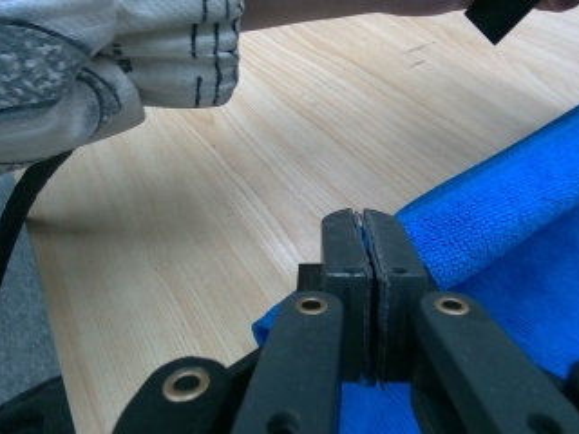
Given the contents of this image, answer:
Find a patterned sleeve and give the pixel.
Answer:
[51, 55]

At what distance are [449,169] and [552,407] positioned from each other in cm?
20.6

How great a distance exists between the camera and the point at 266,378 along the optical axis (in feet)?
0.17

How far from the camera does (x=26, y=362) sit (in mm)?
798

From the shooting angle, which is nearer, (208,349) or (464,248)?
(464,248)

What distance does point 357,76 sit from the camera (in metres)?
0.31

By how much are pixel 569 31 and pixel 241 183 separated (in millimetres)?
328

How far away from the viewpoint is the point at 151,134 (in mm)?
285

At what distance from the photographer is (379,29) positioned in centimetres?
36.3

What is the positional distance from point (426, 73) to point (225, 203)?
0.642ft

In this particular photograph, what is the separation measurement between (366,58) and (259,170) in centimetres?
15.8

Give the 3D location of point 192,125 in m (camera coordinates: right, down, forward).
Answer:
(-0.069, -0.065, 0.288)

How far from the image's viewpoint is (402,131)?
26.1cm

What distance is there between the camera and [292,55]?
34.4 cm

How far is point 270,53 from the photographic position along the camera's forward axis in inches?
13.82

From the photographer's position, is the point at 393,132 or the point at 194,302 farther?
the point at 393,132

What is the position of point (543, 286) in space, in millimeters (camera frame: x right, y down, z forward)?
(113, 31, 165)

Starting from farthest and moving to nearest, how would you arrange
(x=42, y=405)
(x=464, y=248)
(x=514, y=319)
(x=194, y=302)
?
(x=42, y=405), (x=194, y=302), (x=514, y=319), (x=464, y=248)
